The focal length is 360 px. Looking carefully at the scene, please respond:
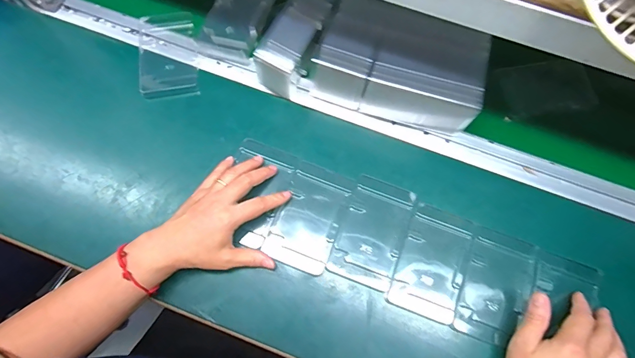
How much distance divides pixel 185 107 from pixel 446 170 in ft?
1.181

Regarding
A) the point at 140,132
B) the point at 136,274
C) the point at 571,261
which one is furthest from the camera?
the point at 140,132

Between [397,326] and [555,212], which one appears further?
[555,212]

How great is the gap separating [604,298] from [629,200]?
0.131 metres

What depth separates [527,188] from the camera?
47.3 centimetres

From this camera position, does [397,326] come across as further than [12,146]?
No

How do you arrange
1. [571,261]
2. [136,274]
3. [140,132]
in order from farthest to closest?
[140,132]
[571,261]
[136,274]

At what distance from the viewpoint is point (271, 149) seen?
1.559ft

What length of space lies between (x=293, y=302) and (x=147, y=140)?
28.6 cm

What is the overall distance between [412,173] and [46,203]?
1.536ft

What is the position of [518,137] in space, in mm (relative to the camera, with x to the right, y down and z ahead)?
(278, -57, 503)

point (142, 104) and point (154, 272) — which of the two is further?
point (142, 104)

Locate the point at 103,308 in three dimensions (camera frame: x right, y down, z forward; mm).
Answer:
(-222, 134, 376)

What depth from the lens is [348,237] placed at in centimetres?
44.5

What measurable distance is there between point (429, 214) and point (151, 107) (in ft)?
1.294

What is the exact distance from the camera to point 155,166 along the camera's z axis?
0.473 m

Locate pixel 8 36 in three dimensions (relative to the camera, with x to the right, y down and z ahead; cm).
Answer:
(-44.6, -20.5, 52.4)

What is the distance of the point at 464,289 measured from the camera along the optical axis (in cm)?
42.9

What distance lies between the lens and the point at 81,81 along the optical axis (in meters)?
0.502

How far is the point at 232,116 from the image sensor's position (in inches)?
19.34

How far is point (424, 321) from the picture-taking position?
0.419 m

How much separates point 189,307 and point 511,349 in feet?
1.178

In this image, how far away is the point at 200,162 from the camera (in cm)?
47.0
